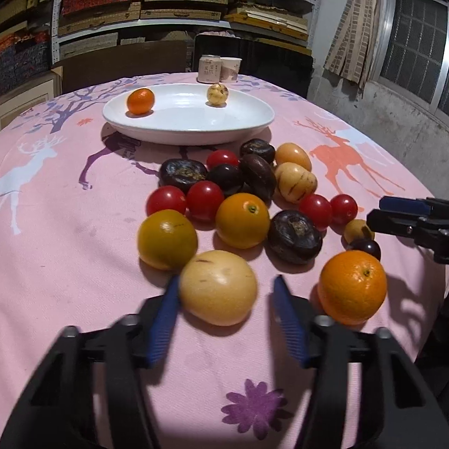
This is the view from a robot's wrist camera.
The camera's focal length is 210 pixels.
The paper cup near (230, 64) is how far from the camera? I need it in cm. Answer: About 50.0 centimeters from the camera.
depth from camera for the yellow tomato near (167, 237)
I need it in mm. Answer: Its depth is about 112 millimeters.
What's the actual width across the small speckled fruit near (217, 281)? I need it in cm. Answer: 4.1 centimeters
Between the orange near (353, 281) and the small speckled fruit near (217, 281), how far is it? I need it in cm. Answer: Roughly 7.4 centimeters in a straight line.
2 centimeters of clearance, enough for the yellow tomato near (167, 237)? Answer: no
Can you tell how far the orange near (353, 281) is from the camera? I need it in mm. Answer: Roughly 99 millimeters.
